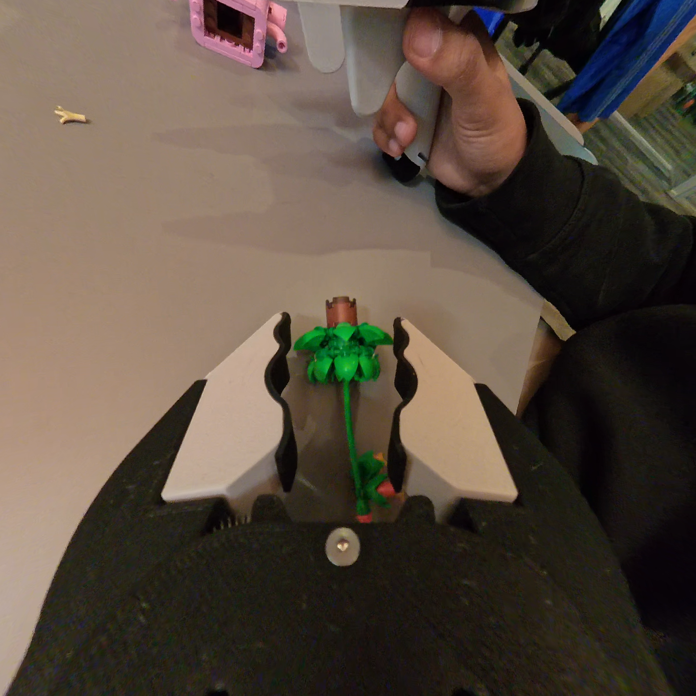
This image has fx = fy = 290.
Question: Where along the depth axis is pixel (353, 186), counting from the camera?
Answer: ~224 millimetres

Question: How much is the distance from pixel (153, 422) to pixel (691, 39)?
Answer: ~5704 millimetres

Question: In this image, is pixel (375, 175) over 200 millimetres away from the camera? Yes or no?
Answer: yes

Question: How far away does pixel (423, 652) sit from the point where this was shot?
Answer: ~40 millimetres

Question: Say how far pixel (373, 544) is from pixel (353, 186).
Answer: ~234 millimetres

